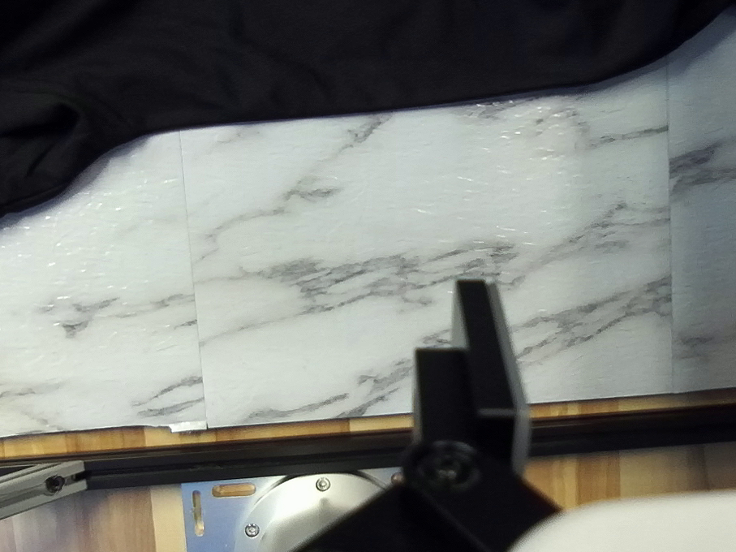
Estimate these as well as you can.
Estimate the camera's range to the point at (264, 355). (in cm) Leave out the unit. 55.4
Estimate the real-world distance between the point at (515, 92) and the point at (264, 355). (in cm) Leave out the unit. 23.0
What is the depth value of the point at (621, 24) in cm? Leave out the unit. 52.0
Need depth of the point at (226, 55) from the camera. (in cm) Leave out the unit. 52.4
